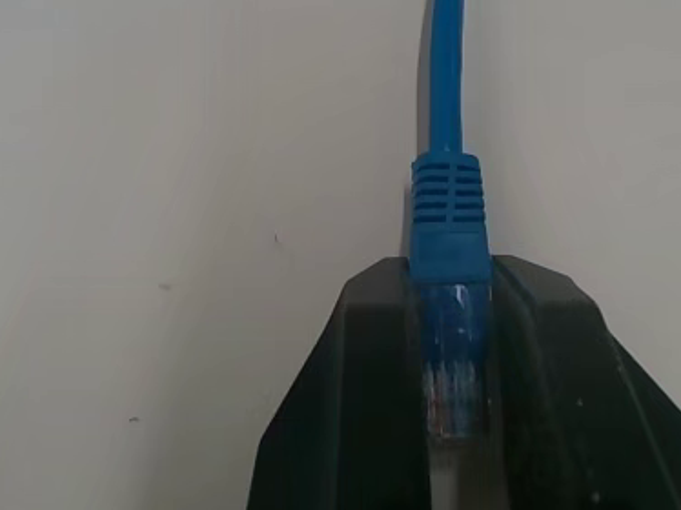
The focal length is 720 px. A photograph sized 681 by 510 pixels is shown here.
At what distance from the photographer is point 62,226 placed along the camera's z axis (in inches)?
4.35

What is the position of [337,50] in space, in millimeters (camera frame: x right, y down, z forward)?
(0, -35, 120)

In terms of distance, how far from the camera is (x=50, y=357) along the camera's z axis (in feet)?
0.335

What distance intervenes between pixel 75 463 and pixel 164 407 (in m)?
0.013

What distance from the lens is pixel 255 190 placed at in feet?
0.362

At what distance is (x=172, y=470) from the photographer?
0.309ft

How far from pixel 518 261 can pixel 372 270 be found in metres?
0.019

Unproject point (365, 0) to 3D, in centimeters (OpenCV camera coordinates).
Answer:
(0.4, -4.5, 12.4)

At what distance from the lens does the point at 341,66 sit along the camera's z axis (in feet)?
0.388

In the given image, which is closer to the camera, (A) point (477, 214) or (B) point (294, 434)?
(B) point (294, 434)

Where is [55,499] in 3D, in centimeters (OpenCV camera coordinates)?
(-3.6, 3.1, 9.4)

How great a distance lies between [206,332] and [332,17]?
0.059 m

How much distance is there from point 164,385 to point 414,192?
0.141 feet

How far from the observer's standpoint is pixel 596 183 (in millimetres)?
105

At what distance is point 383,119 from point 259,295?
3.4 centimetres

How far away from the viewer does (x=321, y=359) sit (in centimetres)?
7.4

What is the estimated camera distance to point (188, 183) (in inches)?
4.41

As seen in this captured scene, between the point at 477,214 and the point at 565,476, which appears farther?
the point at 477,214

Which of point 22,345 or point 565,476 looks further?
point 22,345

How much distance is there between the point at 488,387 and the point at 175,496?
4.1 cm

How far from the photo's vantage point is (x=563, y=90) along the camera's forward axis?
11.3 cm
